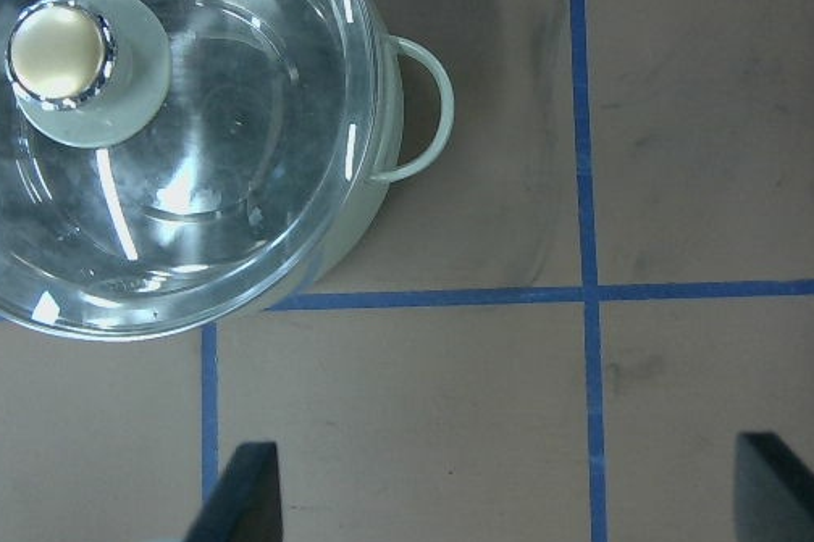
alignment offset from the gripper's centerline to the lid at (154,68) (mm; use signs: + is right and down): [-136, -90]
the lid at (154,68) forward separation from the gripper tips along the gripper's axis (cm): 16.5
